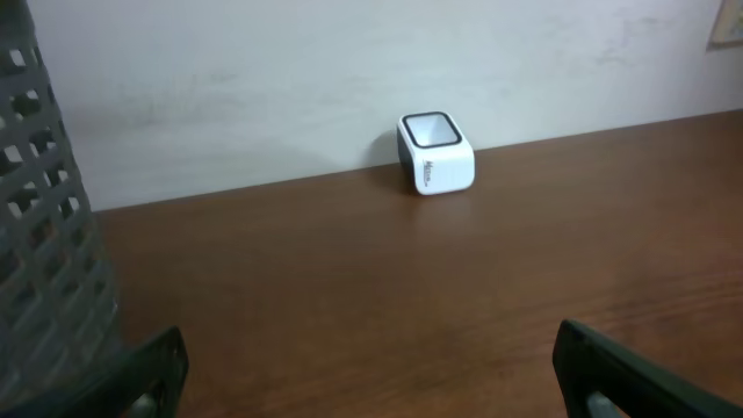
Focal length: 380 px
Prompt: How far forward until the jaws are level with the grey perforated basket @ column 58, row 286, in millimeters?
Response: The grey perforated basket @ column 58, row 286 is 121 mm ahead.

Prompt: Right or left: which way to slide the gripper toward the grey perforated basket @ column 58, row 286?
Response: Left.

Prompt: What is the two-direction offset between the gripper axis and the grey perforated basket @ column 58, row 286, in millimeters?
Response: The gripper should go 201 mm to the left and 76 mm down.

